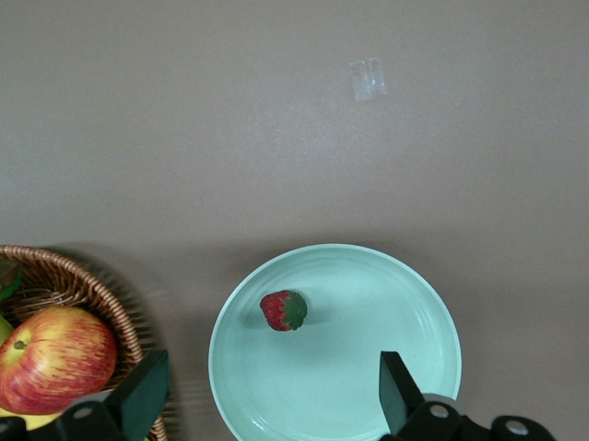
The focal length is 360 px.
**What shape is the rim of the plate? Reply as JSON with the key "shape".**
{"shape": "round"}

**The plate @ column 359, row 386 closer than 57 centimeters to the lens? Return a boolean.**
true

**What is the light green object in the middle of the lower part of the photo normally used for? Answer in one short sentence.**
It is a plate, normally used for serving or holding food.

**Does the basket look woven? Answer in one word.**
Yes

